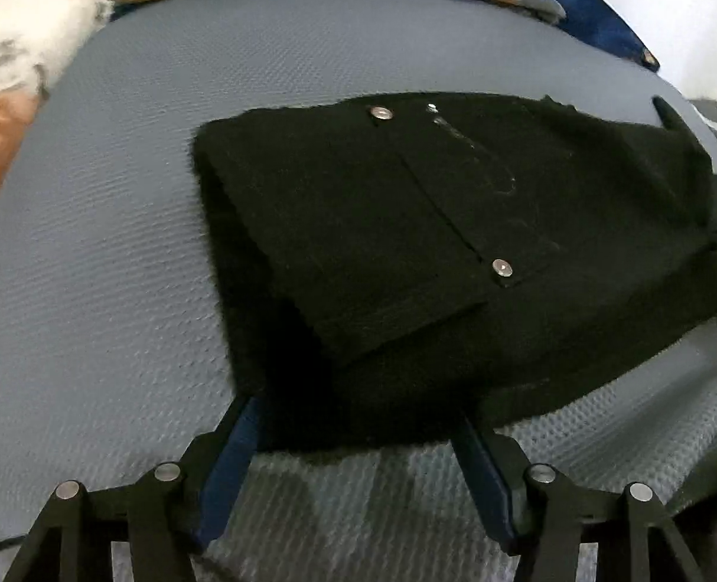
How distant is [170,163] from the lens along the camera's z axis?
205mm

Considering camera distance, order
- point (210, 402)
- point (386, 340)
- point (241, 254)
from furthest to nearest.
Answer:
point (241, 254)
point (210, 402)
point (386, 340)

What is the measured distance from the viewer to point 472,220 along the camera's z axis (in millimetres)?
162

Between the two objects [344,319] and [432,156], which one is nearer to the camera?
[344,319]

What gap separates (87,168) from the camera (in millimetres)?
197

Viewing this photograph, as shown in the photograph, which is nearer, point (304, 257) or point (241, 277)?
point (304, 257)

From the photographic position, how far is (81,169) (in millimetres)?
196

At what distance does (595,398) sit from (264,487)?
0.188 metres

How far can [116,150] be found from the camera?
0.206 m

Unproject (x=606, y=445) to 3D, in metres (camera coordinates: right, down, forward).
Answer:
(0.148, 0.090, 0.166)

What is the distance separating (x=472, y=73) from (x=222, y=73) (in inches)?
9.04

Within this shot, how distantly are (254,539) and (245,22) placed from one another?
0.435 meters

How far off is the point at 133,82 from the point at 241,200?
0.721ft

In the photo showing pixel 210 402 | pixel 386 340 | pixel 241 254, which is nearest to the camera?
pixel 386 340

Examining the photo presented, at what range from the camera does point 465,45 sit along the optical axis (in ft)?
1.069

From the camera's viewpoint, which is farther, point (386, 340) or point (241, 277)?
point (241, 277)

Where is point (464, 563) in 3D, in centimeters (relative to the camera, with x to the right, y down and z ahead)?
(5.2, 13.0, 13.3)

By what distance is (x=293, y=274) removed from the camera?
0.143 metres

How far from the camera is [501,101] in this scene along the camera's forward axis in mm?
214

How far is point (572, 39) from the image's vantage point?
0.437 m

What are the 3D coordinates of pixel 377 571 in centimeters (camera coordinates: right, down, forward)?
(0.9, 12.6, 12.8)

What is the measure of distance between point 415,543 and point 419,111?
231 millimetres

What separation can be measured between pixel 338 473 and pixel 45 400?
0.161 m
